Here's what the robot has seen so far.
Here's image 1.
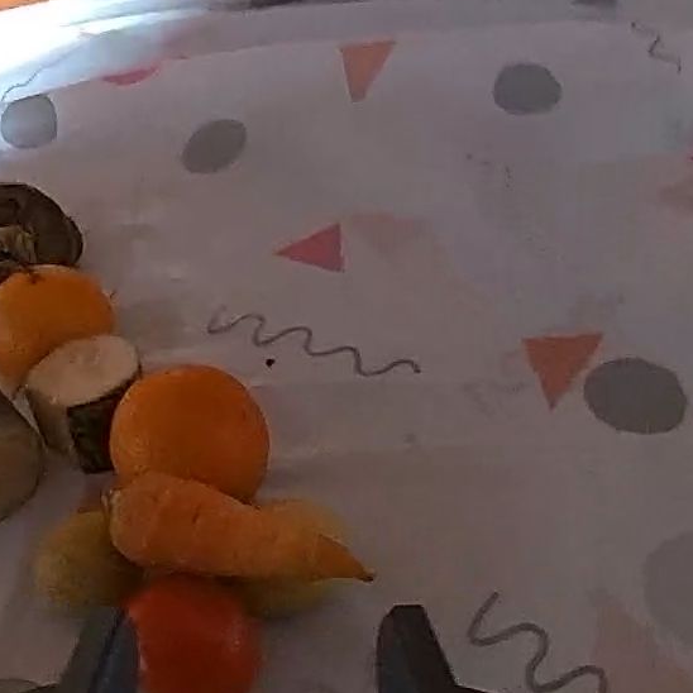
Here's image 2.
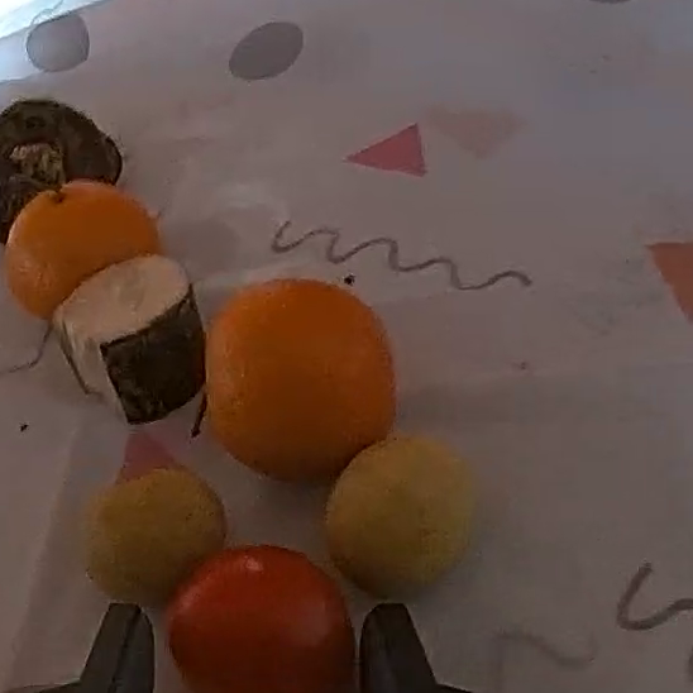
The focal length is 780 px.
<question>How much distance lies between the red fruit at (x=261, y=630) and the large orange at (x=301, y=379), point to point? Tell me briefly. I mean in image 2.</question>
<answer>Between the red fruit at (x=261, y=630) and the large orange at (x=301, y=379), the distance is 4.6cm.</answer>
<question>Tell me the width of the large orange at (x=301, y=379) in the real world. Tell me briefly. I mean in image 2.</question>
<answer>The width across the large orange at (x=301, y=379) works out to 3.5cm.</answer>
